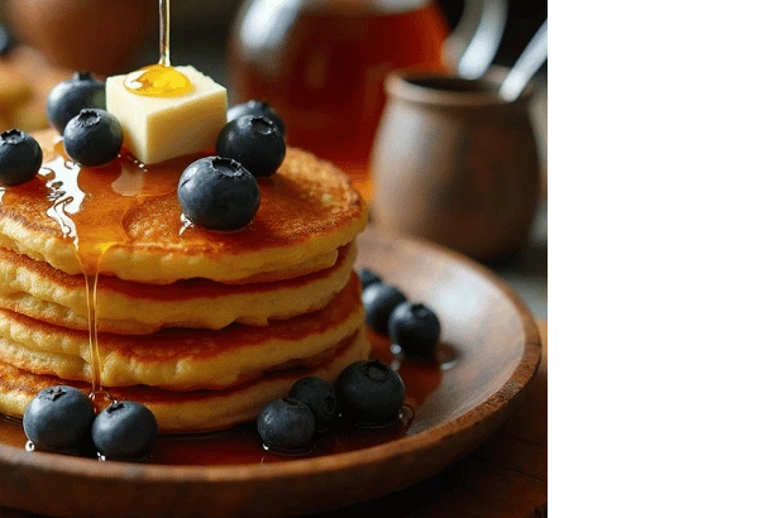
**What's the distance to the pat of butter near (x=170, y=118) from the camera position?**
Roughly 56.3 cm from the viewpoint.

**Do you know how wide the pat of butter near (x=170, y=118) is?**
About 3.3 cm, judging by the image.

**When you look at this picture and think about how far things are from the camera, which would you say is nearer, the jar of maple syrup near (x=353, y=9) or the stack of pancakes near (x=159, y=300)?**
Should be the stack of pancakes.

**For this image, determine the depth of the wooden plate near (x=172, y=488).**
The depth is 48.8 cm.

